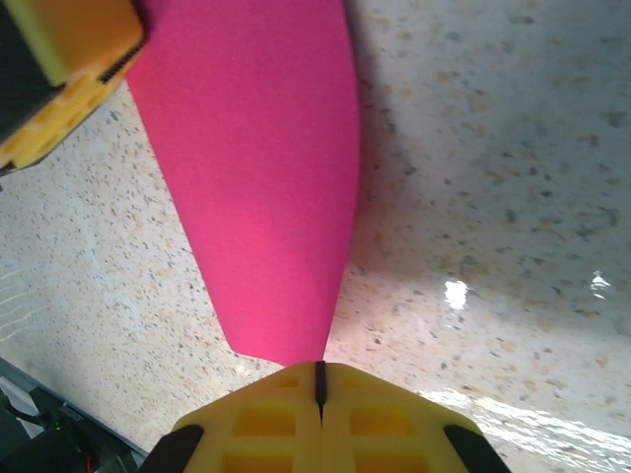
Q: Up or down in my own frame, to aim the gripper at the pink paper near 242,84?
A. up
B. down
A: A. up
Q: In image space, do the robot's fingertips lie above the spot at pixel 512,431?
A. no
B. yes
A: B. yes
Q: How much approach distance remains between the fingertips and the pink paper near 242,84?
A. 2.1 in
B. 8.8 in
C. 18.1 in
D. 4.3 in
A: A. 2.1 in
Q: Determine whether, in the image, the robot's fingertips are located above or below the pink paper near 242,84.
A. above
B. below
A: B. below
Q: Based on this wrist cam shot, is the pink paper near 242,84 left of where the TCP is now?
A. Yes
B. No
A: A. Yes
